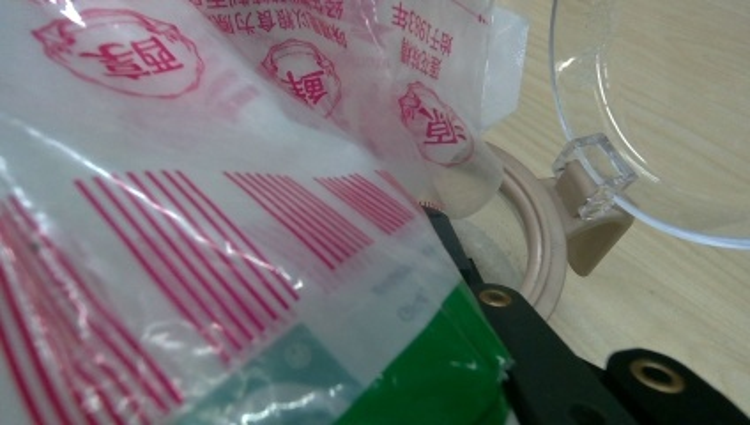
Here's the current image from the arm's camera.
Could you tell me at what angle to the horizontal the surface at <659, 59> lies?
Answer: 0°
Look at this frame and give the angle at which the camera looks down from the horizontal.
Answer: 60°
